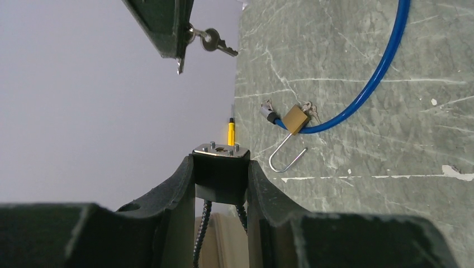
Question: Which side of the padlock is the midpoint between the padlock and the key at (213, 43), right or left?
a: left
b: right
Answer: a

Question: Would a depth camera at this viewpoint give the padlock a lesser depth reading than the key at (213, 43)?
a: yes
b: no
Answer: b

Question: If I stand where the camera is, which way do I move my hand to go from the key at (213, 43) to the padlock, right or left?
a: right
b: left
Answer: a

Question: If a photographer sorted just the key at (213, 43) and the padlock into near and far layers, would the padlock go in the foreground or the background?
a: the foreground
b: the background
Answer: b

